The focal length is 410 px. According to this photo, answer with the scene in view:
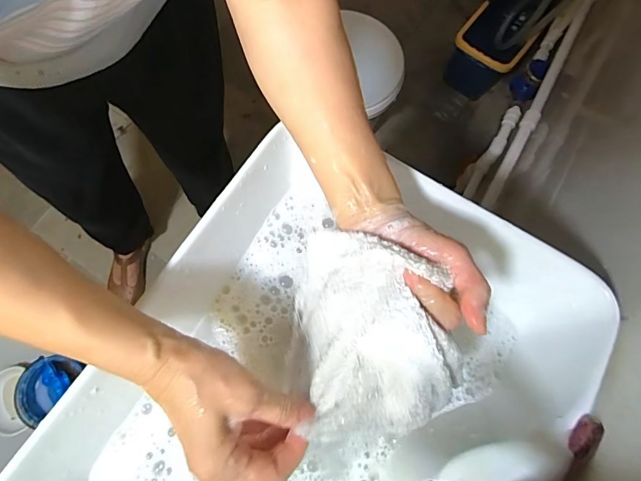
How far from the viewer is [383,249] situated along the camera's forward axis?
316mm

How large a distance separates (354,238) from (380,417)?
133 mm

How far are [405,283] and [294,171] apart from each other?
21.3 cm

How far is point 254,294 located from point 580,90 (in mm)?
1055

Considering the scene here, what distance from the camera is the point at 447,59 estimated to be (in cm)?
153.6

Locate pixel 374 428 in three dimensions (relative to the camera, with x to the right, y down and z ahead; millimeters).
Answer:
(38, 137, 320)

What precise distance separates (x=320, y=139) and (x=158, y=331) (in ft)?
0.64

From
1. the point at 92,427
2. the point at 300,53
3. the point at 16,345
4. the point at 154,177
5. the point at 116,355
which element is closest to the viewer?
the point at 116,355

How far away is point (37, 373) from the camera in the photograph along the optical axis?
868 millimetres

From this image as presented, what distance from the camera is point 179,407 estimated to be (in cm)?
28.0

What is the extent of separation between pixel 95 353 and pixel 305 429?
0.16 meters

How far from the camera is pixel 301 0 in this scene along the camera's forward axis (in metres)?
0.31

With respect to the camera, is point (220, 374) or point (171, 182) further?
point (171, 182)

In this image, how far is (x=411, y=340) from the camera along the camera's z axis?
0.996 ft

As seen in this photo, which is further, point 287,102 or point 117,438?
point 117,438

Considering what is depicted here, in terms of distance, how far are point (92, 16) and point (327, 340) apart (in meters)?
0.29

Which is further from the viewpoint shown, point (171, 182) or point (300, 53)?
point (171, 182)

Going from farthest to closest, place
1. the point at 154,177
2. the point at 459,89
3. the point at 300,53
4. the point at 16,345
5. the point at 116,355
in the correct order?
1. the point at 459,89
2. the point at 154,177
3. the point at 16,345
4. the point at 300,53
5. the point at 116,355

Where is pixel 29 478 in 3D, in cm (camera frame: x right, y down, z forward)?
(-23.9, 19.4, 32.9)

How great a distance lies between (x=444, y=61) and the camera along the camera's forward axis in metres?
1.55

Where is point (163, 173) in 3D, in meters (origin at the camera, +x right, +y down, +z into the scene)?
(-0.495, -0.212, 1.236)

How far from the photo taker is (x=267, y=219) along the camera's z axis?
1.551 ft

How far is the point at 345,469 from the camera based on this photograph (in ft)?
1.39
